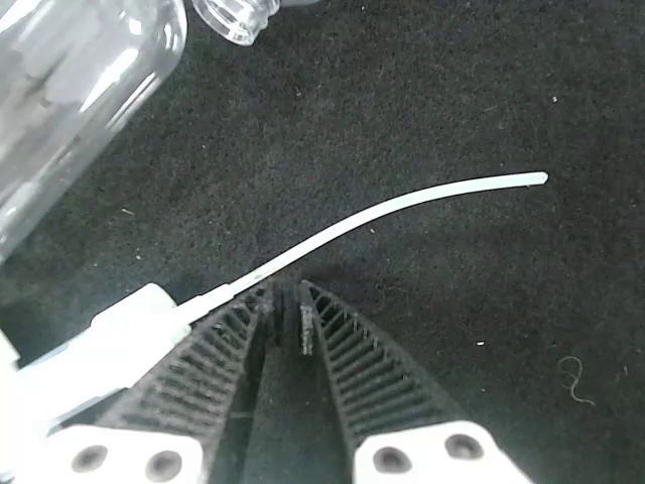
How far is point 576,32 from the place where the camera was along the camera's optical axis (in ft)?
0.487

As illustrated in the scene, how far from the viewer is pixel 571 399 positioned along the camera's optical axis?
138 millimetres

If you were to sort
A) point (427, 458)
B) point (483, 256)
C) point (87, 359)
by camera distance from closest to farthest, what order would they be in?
point (427, 458) < point (87, 359) < point (483, 256)

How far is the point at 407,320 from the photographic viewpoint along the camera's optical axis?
0.137 m

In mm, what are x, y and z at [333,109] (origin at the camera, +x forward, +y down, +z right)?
(141, -39, 5)

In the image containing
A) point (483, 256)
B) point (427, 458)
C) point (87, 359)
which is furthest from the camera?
point (483, 256)

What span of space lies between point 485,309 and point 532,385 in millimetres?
27

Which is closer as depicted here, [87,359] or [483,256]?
[87,359]

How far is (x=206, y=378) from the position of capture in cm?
9.4

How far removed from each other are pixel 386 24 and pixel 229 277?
0.093 m

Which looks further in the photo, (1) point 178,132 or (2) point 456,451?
(1) point 178,132

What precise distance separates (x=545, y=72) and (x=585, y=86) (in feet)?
0.045

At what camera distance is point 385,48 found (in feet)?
0.471

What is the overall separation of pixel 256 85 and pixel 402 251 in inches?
2.66

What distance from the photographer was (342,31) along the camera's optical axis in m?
0.143

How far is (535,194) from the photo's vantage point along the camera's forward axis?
0.143 meters

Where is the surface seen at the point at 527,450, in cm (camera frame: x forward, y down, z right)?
(13.6, 6.4, 6.2)

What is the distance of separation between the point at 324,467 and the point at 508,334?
67mm

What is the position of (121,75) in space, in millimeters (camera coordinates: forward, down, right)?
(134, -47, -57)

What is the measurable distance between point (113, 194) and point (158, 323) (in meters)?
0.042

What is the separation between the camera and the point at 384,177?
0.140 m

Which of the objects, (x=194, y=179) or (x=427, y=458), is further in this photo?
(x=194, y=179)

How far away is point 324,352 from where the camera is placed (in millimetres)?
102
